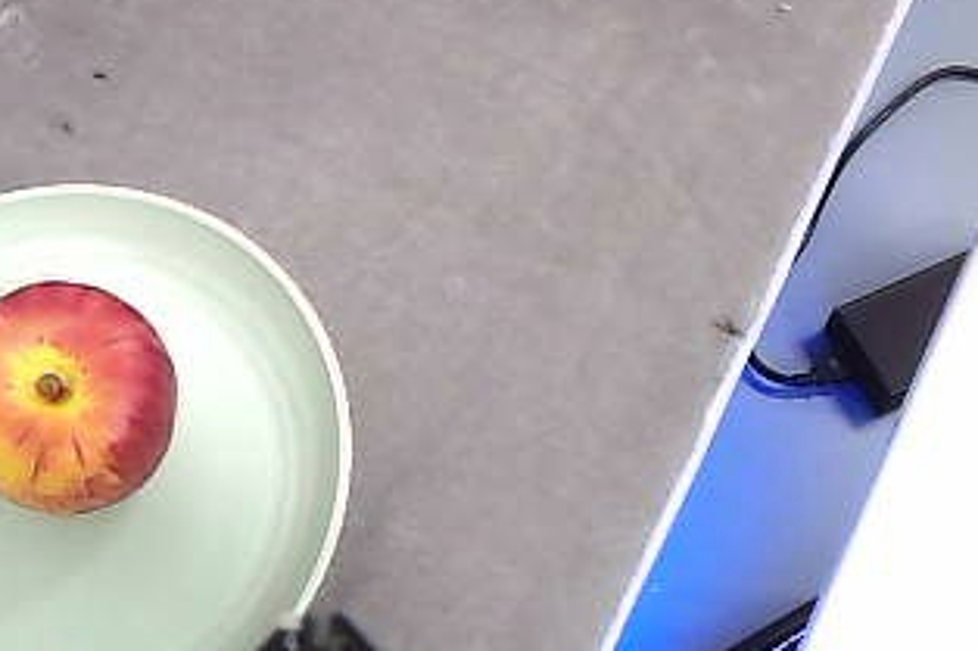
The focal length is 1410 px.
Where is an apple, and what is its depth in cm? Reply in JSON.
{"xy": [60, 375], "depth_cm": 43.6}
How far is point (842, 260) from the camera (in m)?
1.318
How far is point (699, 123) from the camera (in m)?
0.500
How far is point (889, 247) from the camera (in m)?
1.320
